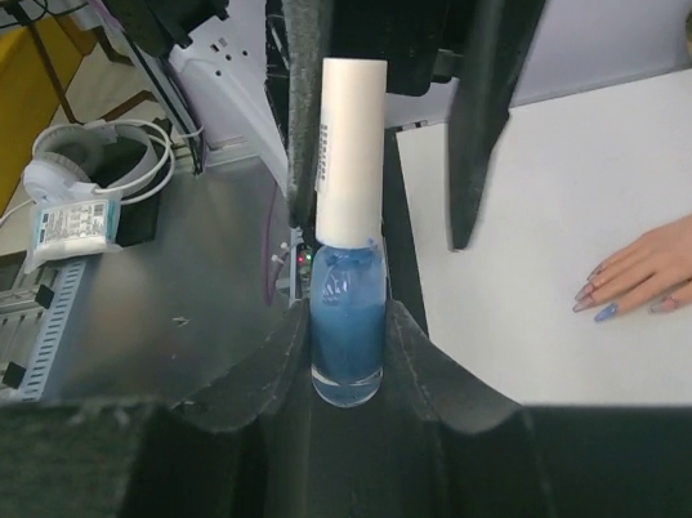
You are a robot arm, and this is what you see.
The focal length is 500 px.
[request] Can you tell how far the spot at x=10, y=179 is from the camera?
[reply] The depth is 241.7cm.
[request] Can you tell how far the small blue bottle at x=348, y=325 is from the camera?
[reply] The depth is 13.0cm.
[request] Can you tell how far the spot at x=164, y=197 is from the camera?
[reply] The depth is 83.2cm.
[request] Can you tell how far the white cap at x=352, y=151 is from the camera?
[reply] The depth is 11.6cm.
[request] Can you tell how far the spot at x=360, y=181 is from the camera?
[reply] The depth is 11.9cm.
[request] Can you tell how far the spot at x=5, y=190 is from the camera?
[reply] The depth is 237.4cm.
